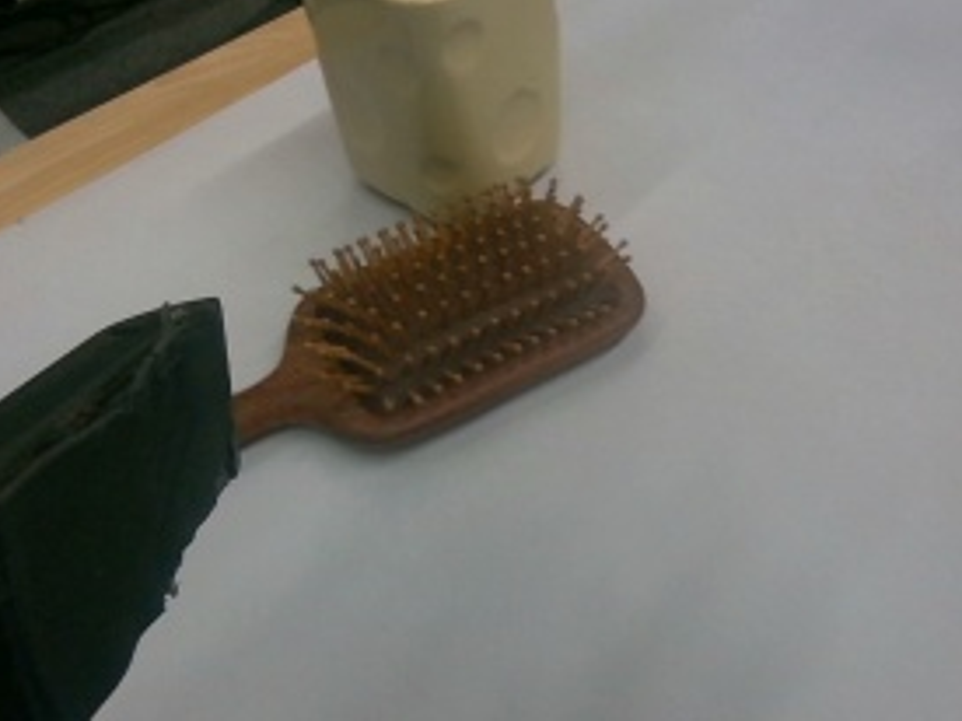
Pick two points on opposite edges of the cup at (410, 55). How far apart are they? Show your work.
True span ≈ 9.6 cm
Edge pixels: (327, 78), (554, 17)
Apparent span = √((554 - 327)² + (78 - 17)²) = 235 px
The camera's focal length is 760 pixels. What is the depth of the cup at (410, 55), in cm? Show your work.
Distance = focal length × true span / apparent span = 760 × 9.6 / 235 = 31.0 cm
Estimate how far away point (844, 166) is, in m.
0.363
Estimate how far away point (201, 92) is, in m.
0.464
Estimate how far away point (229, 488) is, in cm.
25.9
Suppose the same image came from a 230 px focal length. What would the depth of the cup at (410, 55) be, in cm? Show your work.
Distance = focal length × true span / apparent span = 230 × 9.6 / 235 = 9.4 cm
